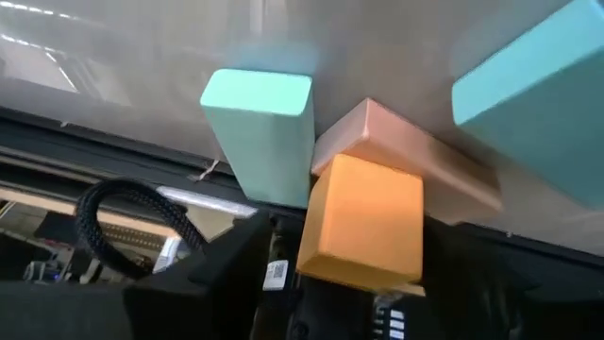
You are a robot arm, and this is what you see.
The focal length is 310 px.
What's the camera depth reading for the mint block at (264, 132)?
Roughly 8.8 centimeters
Camera distance of the orange block at (363, 222)?
Roughly 8.2 centimeters
distance the orange block at (363, 222) and the tan block at (414, 155)
Roughly 2.5 centimeters
Not the pixel distance, the real one: how far is the mint block at (264, 132) from the surface at (227, 207)?
Roughly 5.7 centimeters
Compute the norm of the vector from the surface at (194, 84) to the surface at (323, 177).
Roughly 5.1 centimeters
